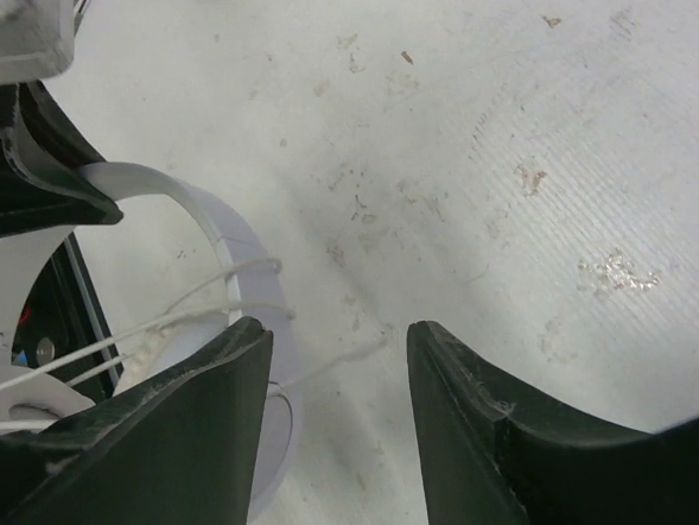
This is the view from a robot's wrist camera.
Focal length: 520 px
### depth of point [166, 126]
468 mm.

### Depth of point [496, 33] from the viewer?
319 mm.

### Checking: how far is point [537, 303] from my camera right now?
283 mm.

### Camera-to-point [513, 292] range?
291 mm.

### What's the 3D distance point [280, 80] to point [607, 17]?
230 mm.

